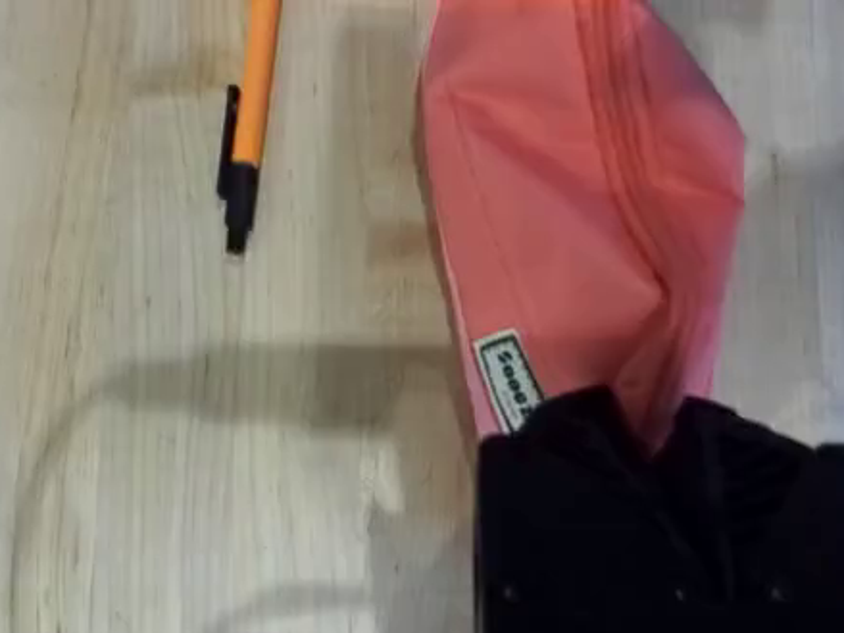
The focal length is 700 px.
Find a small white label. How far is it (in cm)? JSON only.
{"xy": [506, 379], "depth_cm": 20.7}
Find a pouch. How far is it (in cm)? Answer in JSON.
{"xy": [579, 212], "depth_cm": 20.9}
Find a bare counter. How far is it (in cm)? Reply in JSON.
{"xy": [104, 385], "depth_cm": 25.0}
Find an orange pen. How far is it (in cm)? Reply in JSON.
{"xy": [254, 97], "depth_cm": 26.0}
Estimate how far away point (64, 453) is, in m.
0.246
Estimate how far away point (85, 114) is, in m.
0.261
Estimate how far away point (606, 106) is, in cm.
21.2
